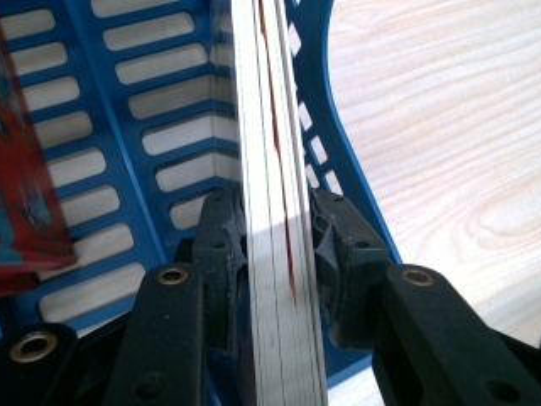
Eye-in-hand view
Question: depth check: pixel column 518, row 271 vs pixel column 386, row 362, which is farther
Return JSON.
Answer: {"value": "pixel column 518, row 271"}

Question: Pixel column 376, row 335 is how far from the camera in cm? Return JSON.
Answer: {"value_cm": 7.9}

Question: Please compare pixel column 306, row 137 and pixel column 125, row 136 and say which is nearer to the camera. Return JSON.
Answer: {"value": "pixel column 306, row 137"}

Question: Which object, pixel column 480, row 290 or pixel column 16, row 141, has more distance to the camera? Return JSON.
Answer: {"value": "pixel column 480, row 290"}

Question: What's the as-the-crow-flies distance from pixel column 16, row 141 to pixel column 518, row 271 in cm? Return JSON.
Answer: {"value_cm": 31.6}

